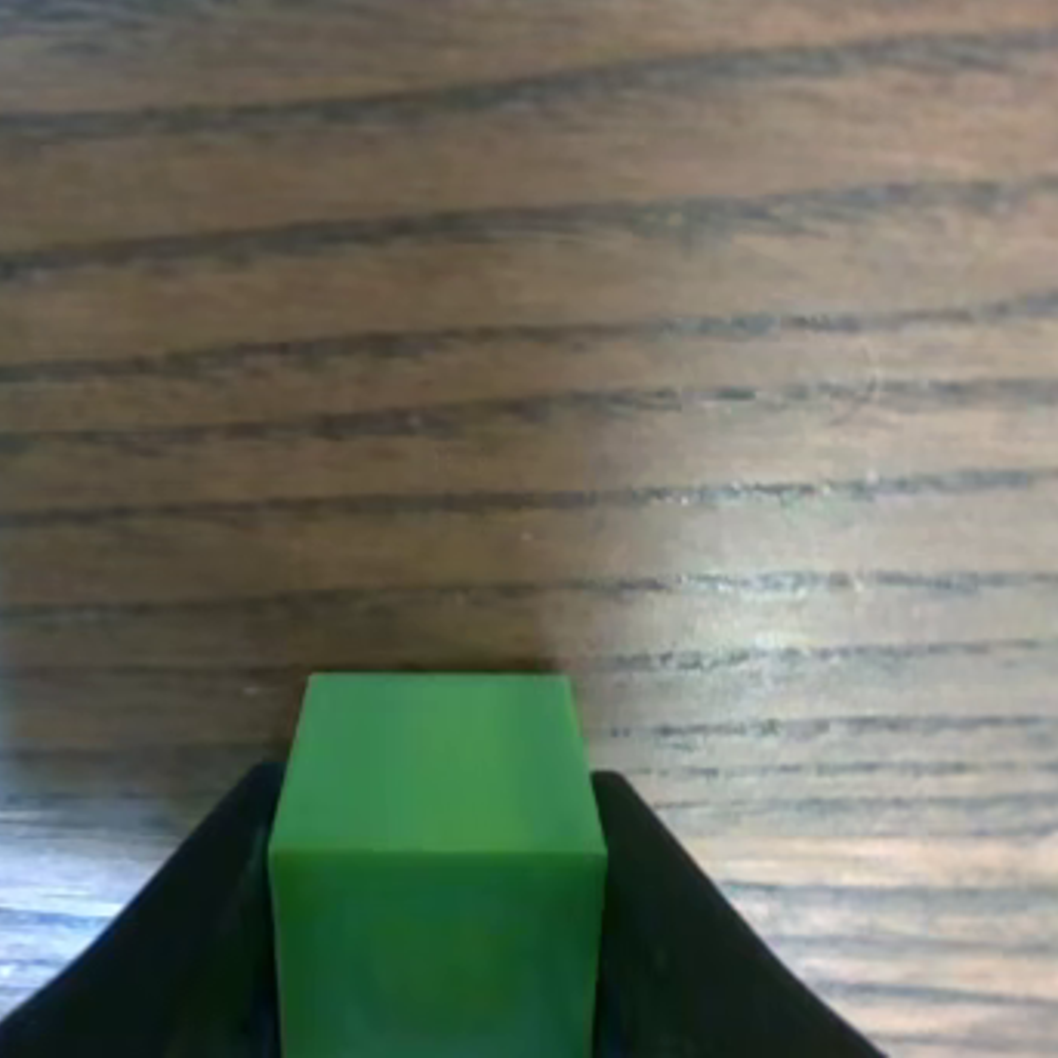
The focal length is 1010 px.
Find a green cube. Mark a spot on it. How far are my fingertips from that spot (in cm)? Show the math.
Where the fingertips would meet: pixel (433, 823), depth ≈ 9.9 cm
Green cube: pixel (439, 846), depth ≈ 7.9 cm
Ahead = object depth - fingertip depth = 7.9 - 9.9 = -2.0 cm
Right of the fingertips ≈ 0.0 cm
Down from the fingertips ≈ -0.5 cm
Total distance = √(ahead² + right² + down²) = √((-2.0)² + 0.0² + (-0.5)²) = 2.1 cm
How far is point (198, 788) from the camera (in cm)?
10.9
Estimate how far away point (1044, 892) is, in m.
0.121
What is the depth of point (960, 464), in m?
0.100
